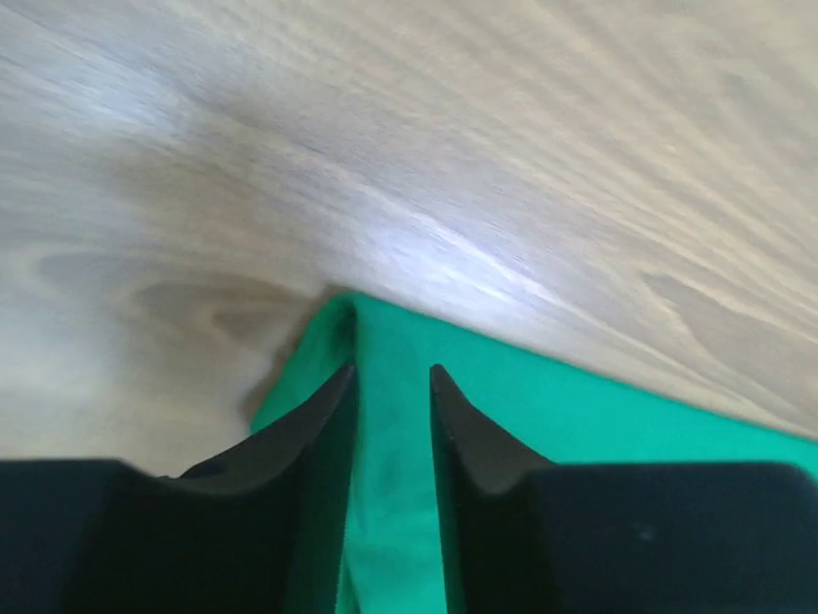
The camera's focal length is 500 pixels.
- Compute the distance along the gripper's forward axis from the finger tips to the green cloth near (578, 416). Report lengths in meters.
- 0.033 m
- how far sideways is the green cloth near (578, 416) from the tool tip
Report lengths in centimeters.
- 8.5 cm right
